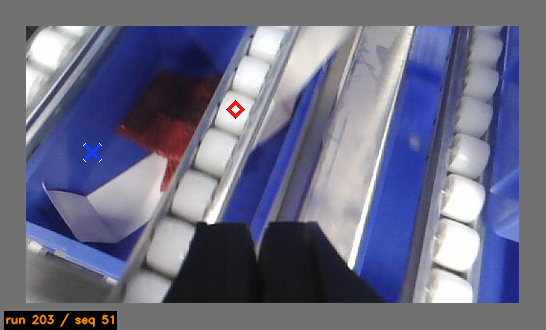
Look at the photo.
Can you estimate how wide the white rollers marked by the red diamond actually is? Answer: Approximately 22 mm.
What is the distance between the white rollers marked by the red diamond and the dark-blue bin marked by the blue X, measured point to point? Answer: It comes to 564 mm.
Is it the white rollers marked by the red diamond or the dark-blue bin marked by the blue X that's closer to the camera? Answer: Pretty sure it's the white rollers.
